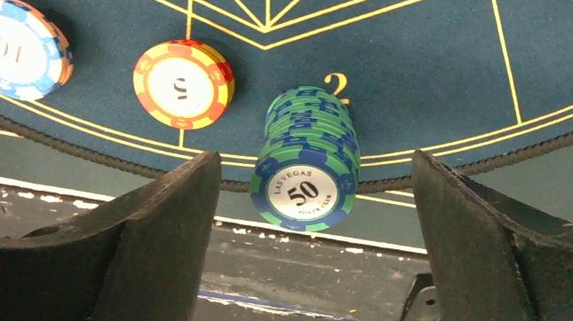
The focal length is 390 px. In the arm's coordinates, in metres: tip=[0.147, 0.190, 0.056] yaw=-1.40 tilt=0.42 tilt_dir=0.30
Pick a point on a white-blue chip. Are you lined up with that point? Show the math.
White-blue chip: at (6, 36)
Going straight down, the gripper lands at: (314, 181)
Offset right in the image ≈ -0.122 m
Offset up in the image ≈ 0.051 m
Image right, in the arm's axes = (cos(yaw), sin(yaw)) = (cos(-1.40), sin(-1.40)) = (0.170, -0.985)
Image up, in the arm's axes = (-sin(yaw), cos(yaw)) = (0.985, 0.170)
Move = offset right · image right + offset up · image up = -0.122 · (0.170, -0.985) + 0.051 · (0.985, 0.170) = (0.029, 0.129) m
Target = tip + move = (0.147, 0.190) + (0.029, 0.129) = (0.176, 0.319) m
Length of the move = √(0.029² + 0.129²) = 0.132 m
Lined up (within 0.02 m)? 0.132 ≥ 0.02, so no
